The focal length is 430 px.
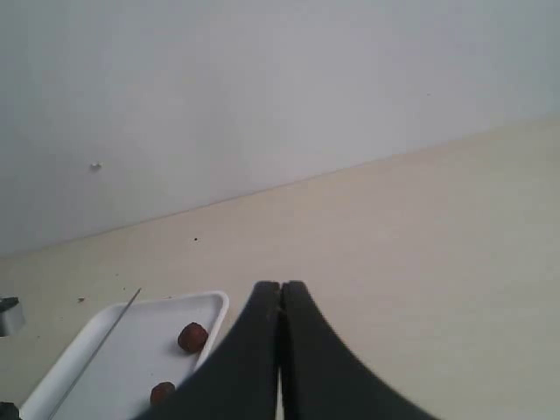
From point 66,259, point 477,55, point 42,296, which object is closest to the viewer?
point 477,55

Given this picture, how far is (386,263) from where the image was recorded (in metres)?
0.454

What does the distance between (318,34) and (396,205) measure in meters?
0.257

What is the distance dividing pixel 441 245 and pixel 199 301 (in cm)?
27.1

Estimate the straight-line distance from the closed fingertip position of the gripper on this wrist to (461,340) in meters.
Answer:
0.278

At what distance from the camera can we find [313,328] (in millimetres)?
90

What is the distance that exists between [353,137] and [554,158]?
26.3 centimetres

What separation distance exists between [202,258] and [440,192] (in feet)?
1.064

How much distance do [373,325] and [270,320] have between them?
1.041 feet

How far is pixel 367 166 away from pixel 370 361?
0.374 m

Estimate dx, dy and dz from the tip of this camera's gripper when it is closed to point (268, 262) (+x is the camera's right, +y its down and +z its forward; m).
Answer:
(-0.012, 0.053, 0.407)

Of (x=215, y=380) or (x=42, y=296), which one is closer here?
(x=215, y=380)

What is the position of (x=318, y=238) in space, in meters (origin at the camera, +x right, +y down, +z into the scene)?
(0.049, 0.057, 0.540)

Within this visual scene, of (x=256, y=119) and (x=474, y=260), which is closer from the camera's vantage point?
(x=474, y=260)

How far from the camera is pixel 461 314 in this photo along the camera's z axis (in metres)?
0.365

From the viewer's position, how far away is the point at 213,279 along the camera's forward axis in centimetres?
53.6

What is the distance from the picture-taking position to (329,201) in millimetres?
615

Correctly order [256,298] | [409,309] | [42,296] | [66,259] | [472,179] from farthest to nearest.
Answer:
[66,259] > [42,296] > [472,179] > [409,309] > [256,298]

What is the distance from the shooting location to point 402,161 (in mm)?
653

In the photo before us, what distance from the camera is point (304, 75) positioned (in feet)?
2.056

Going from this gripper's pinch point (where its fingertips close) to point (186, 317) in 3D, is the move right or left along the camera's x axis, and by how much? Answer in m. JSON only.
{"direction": "left", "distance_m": 0.101}

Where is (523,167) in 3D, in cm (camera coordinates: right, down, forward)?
(29.9, -3.1, 53.1)

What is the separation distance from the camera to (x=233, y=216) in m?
0.677

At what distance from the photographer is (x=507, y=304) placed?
360mm

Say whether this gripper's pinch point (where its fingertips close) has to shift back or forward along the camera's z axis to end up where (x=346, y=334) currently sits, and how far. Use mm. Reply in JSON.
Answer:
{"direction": "forward", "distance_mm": 265}

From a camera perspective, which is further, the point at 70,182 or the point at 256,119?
the point at 70,182

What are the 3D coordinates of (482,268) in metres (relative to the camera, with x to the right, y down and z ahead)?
(0.190, 0.070, 0.405)
